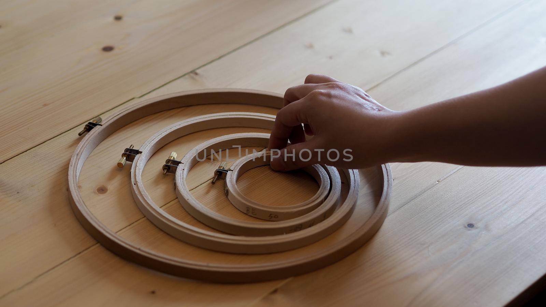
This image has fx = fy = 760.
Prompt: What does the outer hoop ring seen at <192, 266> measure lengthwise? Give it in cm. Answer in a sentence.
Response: The longest visible dimension of the outer hoop ring seen at <192, 266> is 23.5 cm.

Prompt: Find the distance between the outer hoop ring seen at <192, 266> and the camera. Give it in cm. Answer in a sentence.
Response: From the viewpoint of this photo, the outer hoop ring seen at <192, 266> is 55.8 cm away.

